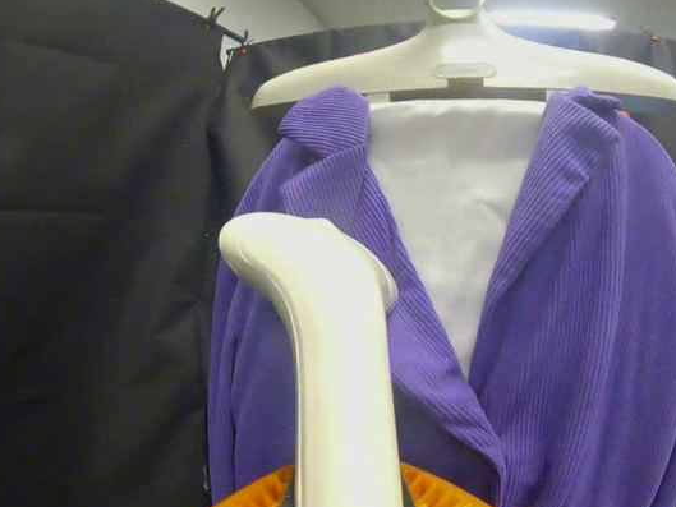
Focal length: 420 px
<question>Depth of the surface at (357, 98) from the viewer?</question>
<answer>Looks like 30.8 cm.</answer>
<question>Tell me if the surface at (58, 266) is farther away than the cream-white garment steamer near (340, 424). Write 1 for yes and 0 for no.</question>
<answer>1</answer>
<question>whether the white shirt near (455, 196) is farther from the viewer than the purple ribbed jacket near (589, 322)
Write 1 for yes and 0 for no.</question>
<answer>1</answer>
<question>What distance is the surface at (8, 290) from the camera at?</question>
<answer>Its depth is about 54.7 cm.</answer>
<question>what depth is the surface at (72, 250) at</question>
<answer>Depth: 68.4 cm.</answer>
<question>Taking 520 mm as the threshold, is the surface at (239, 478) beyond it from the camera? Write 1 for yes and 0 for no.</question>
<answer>0</answer>
